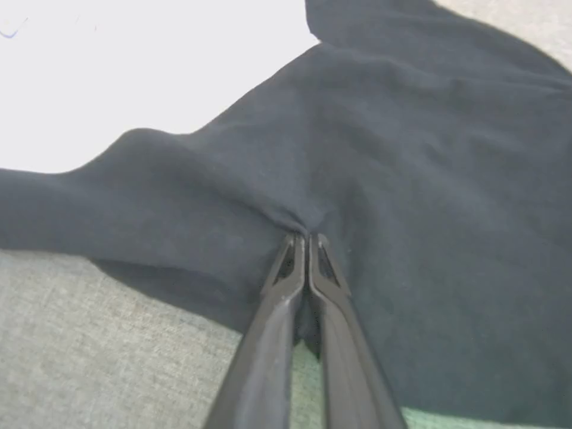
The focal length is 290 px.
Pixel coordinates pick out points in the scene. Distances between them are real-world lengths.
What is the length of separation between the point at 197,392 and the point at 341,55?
0.15 meters

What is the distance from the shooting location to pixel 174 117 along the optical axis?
0.13 metres

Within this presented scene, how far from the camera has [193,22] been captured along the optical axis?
0.510 ft

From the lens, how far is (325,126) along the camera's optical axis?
12.7cm

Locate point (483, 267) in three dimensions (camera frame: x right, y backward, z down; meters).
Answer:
(0.075, -0.108, 0.020)

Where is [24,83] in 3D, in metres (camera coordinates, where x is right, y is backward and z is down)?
(-0.130, -0.143, -0.065)

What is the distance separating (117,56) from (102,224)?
3.55 inches

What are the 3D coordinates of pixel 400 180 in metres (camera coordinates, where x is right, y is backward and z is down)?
(0.046, -0.116, -0.013)

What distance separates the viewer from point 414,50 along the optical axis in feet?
0.46

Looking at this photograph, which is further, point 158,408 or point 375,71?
point 375,71

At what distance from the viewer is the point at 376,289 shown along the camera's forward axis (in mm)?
104

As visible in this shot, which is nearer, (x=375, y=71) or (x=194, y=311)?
(x=194, y=311)

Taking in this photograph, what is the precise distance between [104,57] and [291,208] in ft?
0.41

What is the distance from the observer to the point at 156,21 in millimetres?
157

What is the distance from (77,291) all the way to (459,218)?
15.4cm

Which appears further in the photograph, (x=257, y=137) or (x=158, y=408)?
(x=257, y=137)

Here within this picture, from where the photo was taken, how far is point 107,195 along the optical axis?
0.12 meters

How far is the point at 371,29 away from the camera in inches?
5.64

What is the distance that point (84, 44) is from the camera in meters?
0.15

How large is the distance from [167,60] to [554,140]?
0.600 ft

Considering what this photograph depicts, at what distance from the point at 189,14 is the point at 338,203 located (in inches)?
5.28
